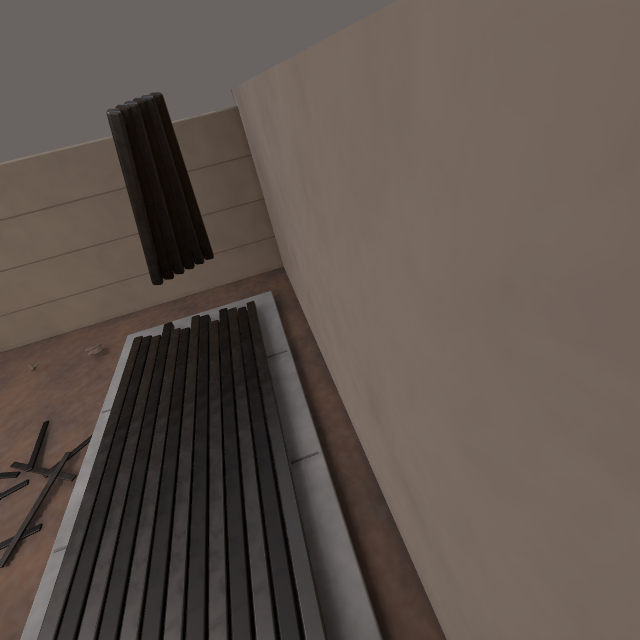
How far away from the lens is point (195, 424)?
153.9cm

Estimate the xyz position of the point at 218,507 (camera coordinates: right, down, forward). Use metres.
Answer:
(-0.376, 0.694, 1.187)

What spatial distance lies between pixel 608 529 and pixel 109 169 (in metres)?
2.80

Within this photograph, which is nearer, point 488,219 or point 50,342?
point 488,219

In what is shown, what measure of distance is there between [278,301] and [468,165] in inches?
90.52

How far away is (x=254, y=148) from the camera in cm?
194.9

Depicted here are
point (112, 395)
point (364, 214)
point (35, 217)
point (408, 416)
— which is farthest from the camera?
point (35, 217)

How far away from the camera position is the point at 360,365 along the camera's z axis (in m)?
0.86

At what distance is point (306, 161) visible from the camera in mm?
716

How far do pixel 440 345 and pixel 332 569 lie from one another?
3.410 feet

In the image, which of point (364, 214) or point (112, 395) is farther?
point (112, 395)

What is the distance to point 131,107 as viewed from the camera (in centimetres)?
132.8

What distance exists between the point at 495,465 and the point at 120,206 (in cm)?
274.3

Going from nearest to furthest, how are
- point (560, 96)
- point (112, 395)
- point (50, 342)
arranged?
1. point (560, 96)
2. point (112, 395)
3. point (50, 342)

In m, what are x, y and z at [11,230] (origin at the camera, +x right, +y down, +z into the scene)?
(-2.135, -0.619, 2.218)

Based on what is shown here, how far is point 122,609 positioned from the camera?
3.281 feet

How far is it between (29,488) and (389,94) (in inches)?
86.98

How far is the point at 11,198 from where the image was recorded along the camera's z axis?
6.964 ft

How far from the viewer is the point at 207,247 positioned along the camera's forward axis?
1.92 meters

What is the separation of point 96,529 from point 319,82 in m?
1.59

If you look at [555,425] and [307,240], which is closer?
[555,425]

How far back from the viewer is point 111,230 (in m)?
2.38

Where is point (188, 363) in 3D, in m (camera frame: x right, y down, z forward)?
(-0.772, 0.255, 1.881)
